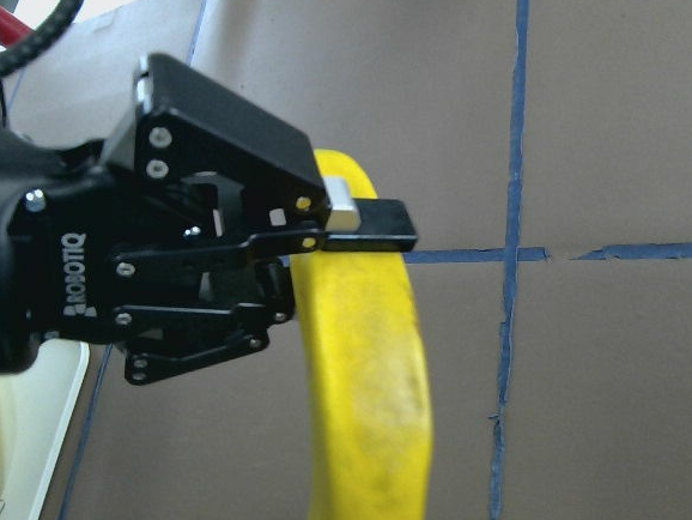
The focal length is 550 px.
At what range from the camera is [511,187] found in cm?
40.6

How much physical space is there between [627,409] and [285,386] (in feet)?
0.80

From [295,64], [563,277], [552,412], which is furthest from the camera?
[295,64]

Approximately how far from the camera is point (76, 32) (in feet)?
2.76

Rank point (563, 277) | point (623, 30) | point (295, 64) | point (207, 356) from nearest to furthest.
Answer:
point (207, 356), point (563, 277), point (623, 30), point (295, 64)

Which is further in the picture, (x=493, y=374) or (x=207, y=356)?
(x=493, y=374)

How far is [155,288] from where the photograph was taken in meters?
0.18

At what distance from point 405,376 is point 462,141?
0.30m

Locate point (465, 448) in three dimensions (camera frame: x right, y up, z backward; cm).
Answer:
(7.7, -12.2, -36.1)

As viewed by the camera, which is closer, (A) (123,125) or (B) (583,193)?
(A) (123,125)

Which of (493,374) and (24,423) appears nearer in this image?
(493,374)

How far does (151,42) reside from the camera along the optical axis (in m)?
0.72

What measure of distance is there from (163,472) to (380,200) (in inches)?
15.06

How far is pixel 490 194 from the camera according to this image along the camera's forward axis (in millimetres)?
412

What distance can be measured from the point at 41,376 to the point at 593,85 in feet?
1.98

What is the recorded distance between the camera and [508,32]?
1.481 feet

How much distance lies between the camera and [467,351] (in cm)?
38.1

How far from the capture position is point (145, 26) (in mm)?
742

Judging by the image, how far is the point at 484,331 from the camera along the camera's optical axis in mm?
380

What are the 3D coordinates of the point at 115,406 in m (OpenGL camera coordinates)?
(-0.220, -0.140, -0.529)

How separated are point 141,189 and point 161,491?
38.9 cm

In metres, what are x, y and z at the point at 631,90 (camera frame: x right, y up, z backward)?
(0.199, 0.118, -0.385)

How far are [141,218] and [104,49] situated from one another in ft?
2.40
